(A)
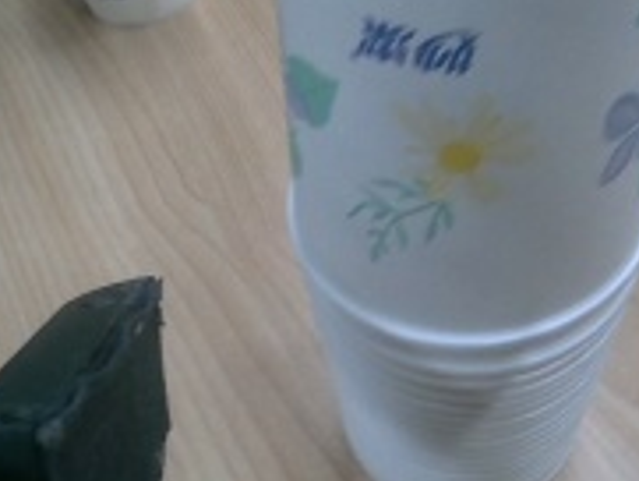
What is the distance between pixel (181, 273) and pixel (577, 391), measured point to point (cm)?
around 15.7cm

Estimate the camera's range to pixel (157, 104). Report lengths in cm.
around 33.6cm

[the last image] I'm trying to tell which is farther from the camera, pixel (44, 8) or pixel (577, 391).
pixel (44, 8)

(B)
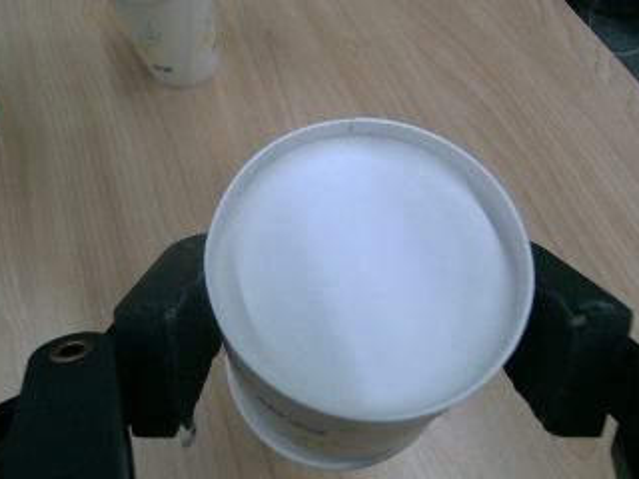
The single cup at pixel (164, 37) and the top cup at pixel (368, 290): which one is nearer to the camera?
the top cup

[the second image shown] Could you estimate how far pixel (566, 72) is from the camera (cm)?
around 33.4cm

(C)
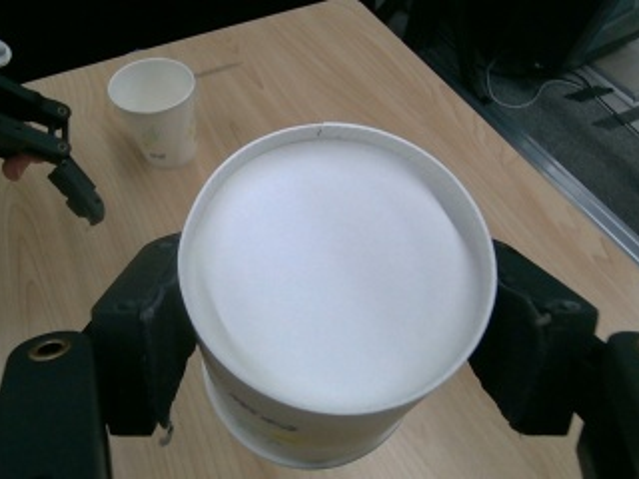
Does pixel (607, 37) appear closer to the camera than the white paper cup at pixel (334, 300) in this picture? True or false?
false

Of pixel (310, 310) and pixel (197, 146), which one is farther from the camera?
pixel (197, 146)

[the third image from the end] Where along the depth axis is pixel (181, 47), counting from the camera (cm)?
around 35.6cm

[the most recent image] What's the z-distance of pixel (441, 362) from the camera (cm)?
around 7.5cm

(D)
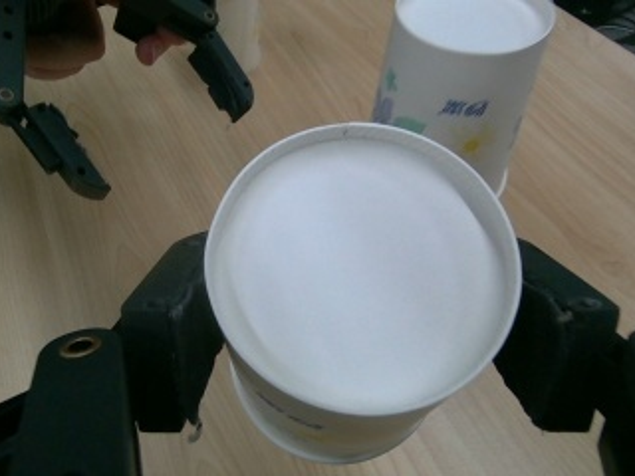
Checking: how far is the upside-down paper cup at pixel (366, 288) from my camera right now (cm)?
around 7.9cm

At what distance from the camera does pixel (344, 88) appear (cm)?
around 38.9cm

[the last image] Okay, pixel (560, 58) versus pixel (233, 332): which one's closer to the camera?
pixel (233, 332)

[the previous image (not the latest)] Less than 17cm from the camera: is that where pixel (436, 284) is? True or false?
true

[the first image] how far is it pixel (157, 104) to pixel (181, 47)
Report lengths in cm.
around 3.6cm

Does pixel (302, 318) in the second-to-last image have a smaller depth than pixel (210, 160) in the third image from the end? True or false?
true

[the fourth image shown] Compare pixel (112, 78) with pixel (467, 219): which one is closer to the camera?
pixel (467, 219)

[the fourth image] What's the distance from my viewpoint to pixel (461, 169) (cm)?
around 8.6cm

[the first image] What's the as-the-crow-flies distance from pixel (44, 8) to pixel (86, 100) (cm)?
around 7.5cm

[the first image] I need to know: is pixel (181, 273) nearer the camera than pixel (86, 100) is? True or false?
true

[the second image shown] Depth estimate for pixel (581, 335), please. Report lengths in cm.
around 6.9cm

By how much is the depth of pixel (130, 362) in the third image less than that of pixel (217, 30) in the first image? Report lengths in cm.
29.3cm

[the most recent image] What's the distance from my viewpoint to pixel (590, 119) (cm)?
around 35.7cm

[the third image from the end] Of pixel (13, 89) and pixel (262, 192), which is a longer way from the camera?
pixel (13, 89)

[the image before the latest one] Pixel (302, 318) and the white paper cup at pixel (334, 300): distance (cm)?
around 0.7cm

